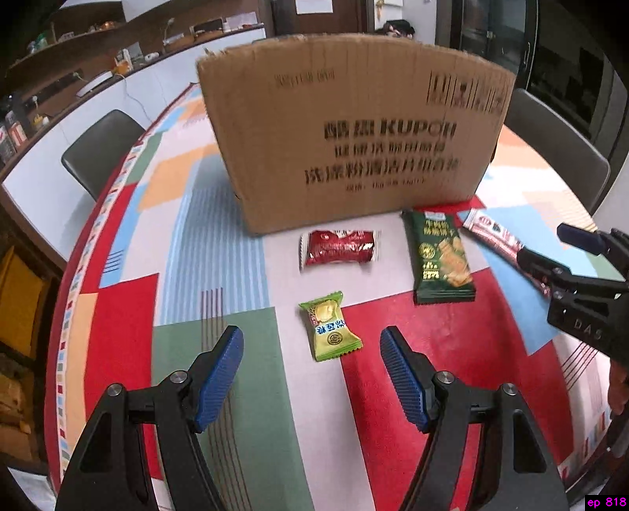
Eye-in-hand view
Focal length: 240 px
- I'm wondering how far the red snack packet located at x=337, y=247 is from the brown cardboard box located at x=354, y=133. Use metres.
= 0.082
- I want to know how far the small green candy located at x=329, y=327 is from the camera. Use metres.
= 0.148
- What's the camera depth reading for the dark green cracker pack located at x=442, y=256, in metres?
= 0.172
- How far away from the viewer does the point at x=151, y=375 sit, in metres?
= 0.146
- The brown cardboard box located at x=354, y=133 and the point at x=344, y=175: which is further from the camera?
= point at x=344, y=175
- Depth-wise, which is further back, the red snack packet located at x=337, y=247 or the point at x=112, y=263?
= point at x=112, y=263
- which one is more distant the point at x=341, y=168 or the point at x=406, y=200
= point at x=406, y=200
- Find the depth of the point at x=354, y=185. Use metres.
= 0.175
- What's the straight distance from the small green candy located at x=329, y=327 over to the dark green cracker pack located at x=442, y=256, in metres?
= 0.106
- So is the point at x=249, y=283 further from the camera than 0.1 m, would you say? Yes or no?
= yes
